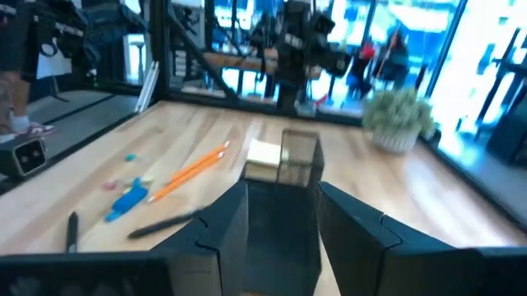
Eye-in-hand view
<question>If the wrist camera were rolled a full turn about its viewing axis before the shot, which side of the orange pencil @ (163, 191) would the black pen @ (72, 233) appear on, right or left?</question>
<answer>left</answer>
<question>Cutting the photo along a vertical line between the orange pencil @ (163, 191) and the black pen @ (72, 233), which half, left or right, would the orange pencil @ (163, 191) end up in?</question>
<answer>right</answer>
